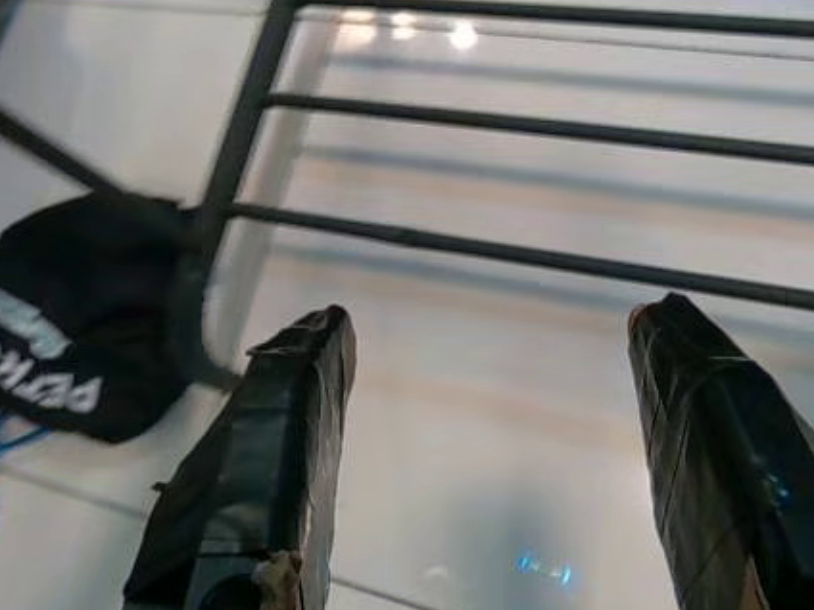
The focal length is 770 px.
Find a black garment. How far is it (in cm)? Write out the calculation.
Location: (39, 328)
Endpoints: (19, 415), (32, 216)
Apparent size = sqrt((32 - 19)**2 + (415 - 216)**2) = 199 px
Actual size ~ 21.1 cm
Depth = focal length * actual size / apparent size = 770 * 21.1 / 199 = 81.6 cm
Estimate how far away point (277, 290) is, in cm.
77.4
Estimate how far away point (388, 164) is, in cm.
78.2
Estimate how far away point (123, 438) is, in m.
0.753
